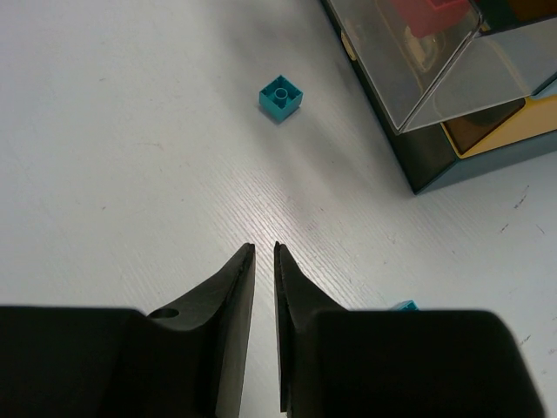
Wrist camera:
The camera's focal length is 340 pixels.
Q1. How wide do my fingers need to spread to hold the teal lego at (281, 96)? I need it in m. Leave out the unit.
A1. 0.038

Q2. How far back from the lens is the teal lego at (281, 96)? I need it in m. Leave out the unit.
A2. 0.351

